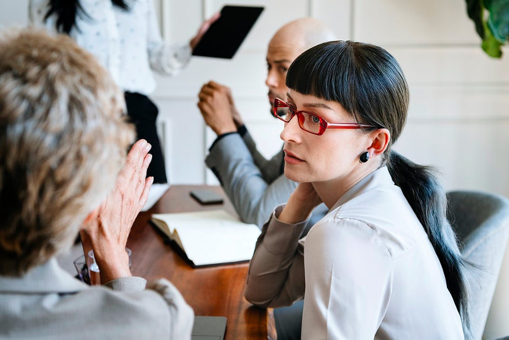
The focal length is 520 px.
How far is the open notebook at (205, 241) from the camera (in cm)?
143.8
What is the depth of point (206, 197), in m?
1.92
